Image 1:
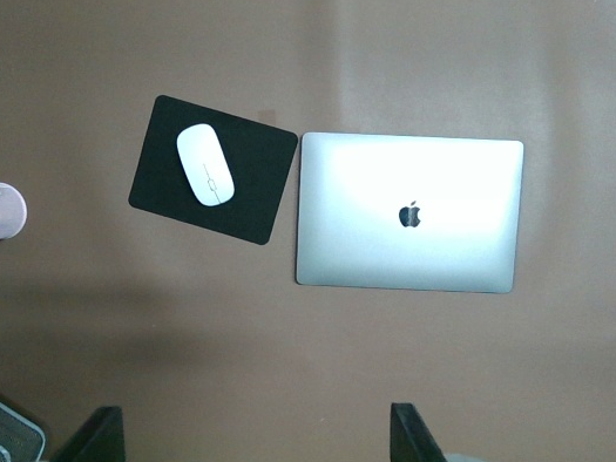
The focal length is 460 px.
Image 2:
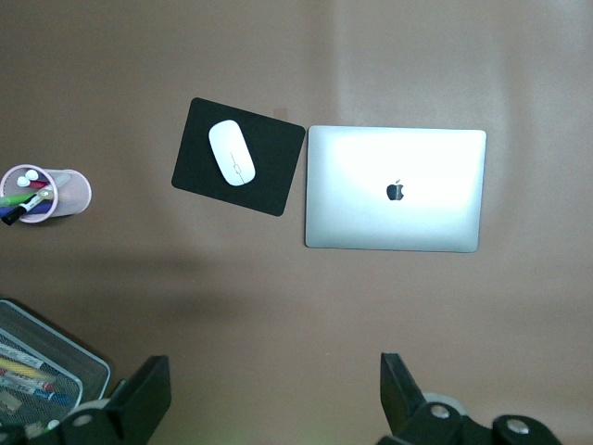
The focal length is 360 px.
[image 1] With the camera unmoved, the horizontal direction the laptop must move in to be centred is left.
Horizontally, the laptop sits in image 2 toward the right.
